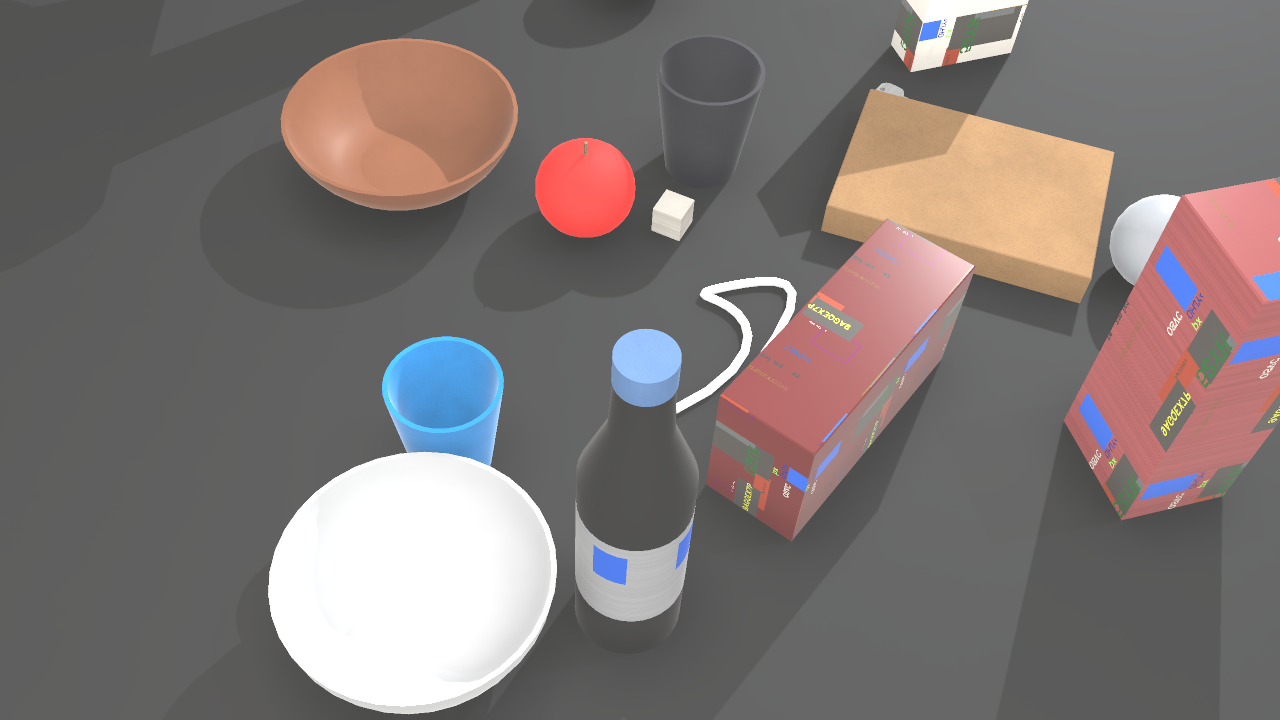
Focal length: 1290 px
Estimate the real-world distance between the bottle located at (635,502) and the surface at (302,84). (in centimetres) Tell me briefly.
Estimated: 48.1 centimeters.
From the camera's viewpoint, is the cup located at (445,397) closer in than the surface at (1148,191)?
Yes
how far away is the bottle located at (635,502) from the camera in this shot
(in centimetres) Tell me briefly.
60.1 centimeters, roughly.
